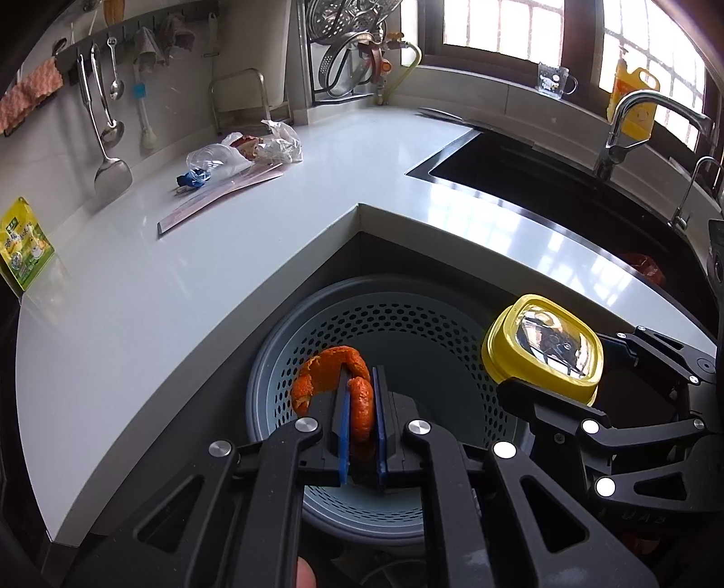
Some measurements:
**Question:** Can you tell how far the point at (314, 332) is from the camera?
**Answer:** 30.6 centimeters.

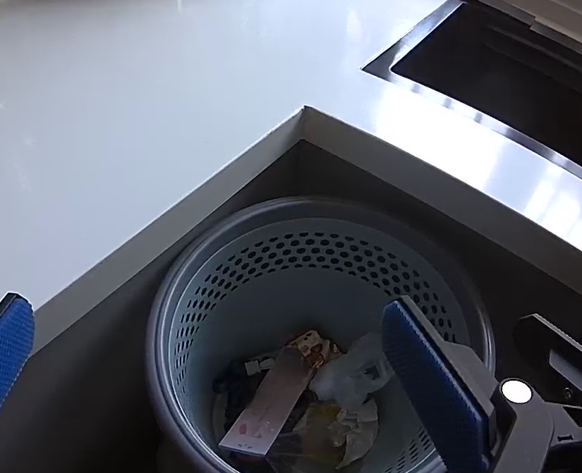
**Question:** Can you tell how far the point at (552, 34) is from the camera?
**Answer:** 59.2 centimeters.

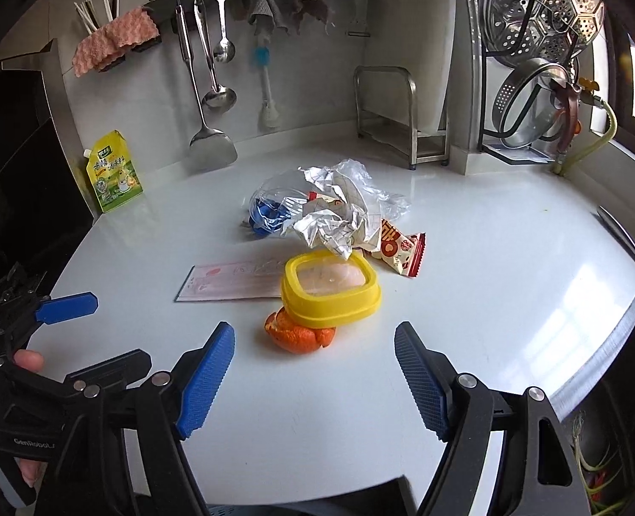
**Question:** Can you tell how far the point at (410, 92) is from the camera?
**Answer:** 30.8 centimeters.

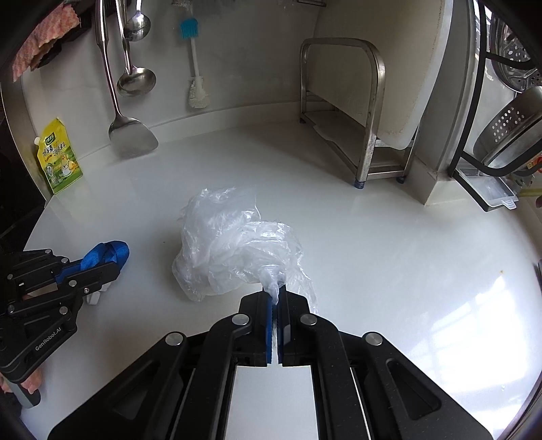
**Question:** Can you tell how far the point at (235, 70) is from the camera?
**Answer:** 28.3 centimeters.

